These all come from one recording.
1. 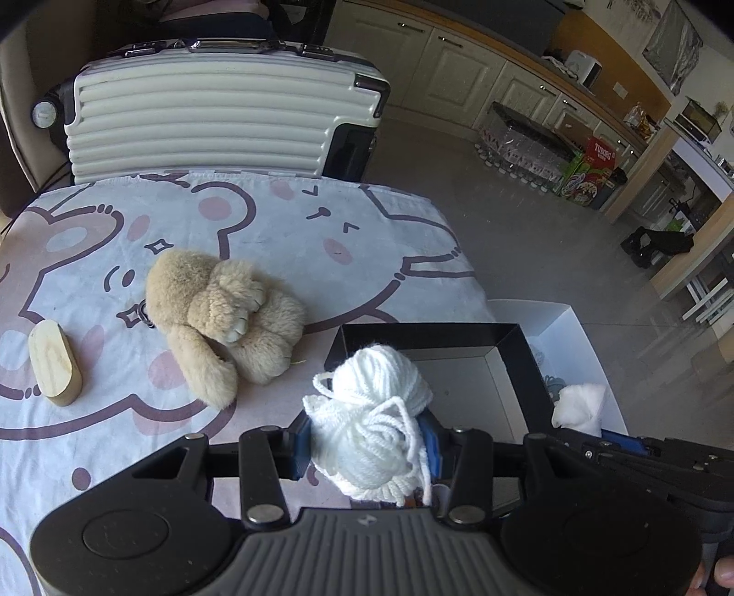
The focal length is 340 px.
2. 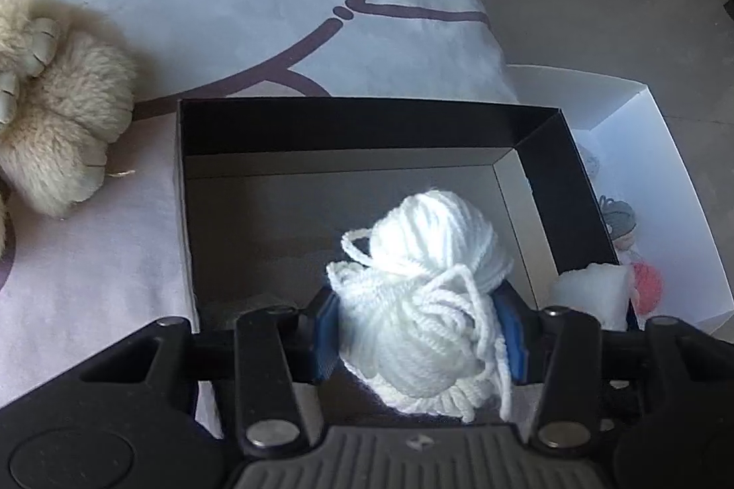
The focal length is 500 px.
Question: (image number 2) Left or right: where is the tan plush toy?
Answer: left

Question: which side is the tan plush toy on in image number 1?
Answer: left

